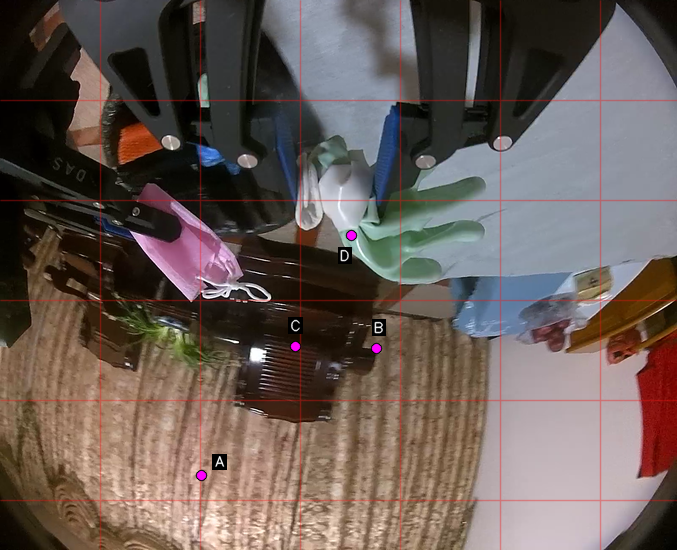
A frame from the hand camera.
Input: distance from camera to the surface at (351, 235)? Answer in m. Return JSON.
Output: {"result_m": 0.12}
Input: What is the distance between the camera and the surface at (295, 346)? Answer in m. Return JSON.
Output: {"result_m": 1.74}
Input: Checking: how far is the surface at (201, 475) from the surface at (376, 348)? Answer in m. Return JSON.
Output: {"result_m": 1.85}
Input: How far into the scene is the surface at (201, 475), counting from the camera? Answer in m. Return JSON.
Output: {"result_m": 1.35}
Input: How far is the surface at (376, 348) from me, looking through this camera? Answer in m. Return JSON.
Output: {"result_m": 2.14}
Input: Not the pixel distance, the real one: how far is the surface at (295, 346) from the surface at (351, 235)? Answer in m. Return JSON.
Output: {"result_m": 1.72}
